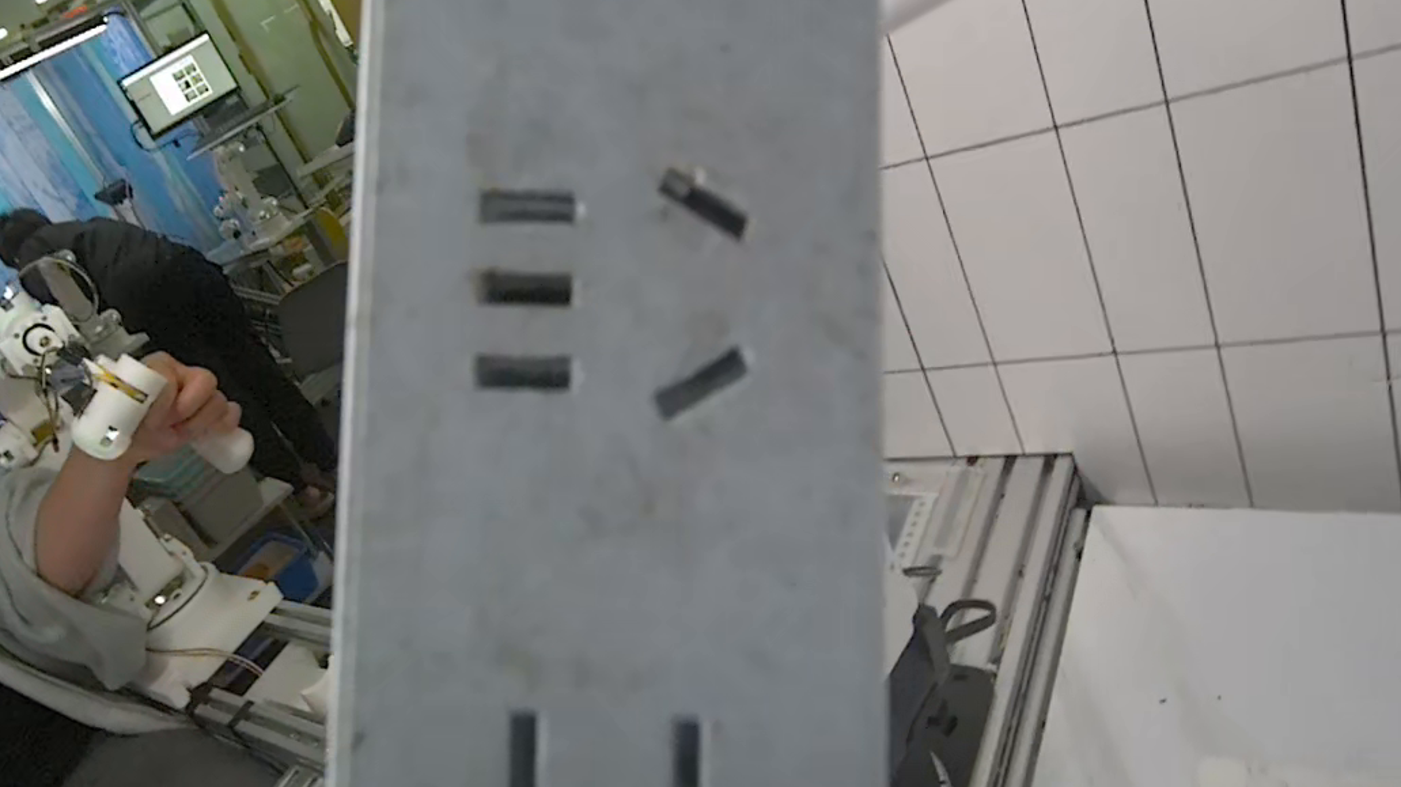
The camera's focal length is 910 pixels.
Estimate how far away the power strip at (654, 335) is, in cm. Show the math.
Real size ~ 4.4 cm
Edge pixels: (349, 335), (878, 335)
Apparent size = 878 - 349 = 529 px
Distance = focal length * real size / apparent size = 910 * 4.4 / 529 = 7.6 cm
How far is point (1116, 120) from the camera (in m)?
0.551
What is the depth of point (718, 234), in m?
0.077
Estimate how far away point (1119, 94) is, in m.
0.542
